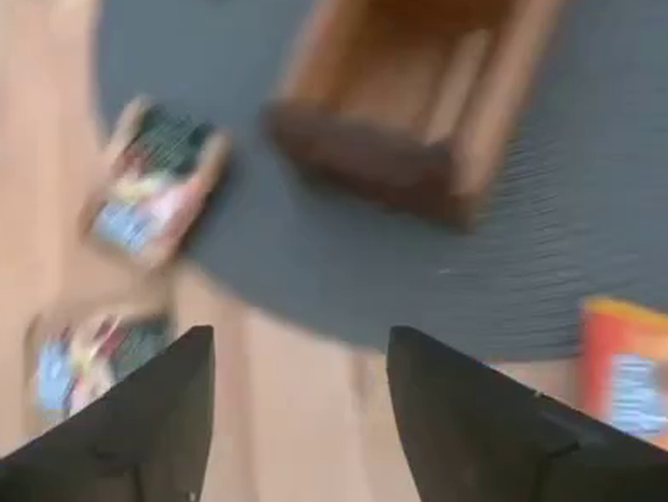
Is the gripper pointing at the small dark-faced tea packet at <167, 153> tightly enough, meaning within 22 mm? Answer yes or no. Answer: No
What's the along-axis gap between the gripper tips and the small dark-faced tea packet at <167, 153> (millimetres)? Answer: 167 mm
